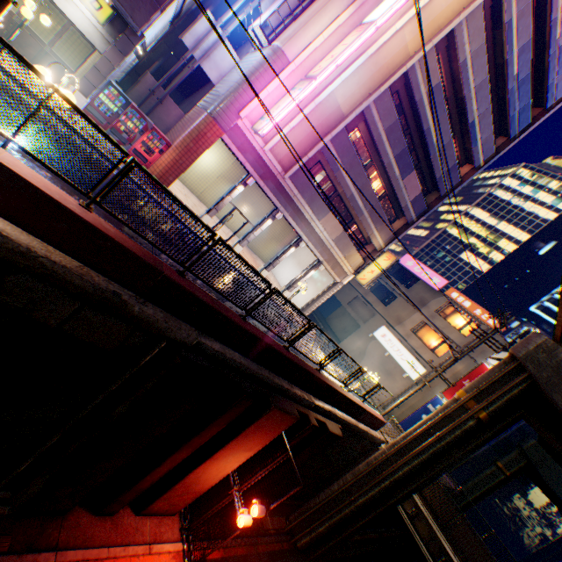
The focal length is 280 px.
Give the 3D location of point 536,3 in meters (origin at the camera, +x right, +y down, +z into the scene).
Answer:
(15.77, -17.18, 17.38)

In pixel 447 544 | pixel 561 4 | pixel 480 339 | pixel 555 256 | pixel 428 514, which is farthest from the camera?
pixel 555 256

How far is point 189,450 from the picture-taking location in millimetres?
8188

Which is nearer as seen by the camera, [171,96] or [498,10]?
[498,10]

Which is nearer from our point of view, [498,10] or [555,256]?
[498,10]

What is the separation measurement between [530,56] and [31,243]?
27.6m

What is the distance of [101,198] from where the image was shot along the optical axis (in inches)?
212

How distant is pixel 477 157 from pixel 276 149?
52.1ft

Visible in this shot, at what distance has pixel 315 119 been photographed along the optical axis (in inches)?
611

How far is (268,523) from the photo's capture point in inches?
532

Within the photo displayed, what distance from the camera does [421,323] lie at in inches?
1118

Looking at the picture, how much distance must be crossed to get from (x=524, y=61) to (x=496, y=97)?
2482 mm

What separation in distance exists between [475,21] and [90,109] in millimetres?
20526

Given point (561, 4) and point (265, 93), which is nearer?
point (265, 93)

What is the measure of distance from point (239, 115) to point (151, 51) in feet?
26.3

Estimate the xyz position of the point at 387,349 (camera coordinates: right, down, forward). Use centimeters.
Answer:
(1068, 681, 2812)

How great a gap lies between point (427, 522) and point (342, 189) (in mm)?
19306

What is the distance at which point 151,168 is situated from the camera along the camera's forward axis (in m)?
14.5

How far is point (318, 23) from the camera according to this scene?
13203 mm

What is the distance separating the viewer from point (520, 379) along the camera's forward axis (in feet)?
40.3

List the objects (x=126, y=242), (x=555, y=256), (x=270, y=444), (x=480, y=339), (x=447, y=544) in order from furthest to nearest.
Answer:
(x=555, y=256), (x=480, y=339), (x=447, y=544), (x=270, y=444), (x=126, y=242)

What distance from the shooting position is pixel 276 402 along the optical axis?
881cm

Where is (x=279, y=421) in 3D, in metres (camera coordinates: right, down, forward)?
(-0.04, 4.59, 9.16)
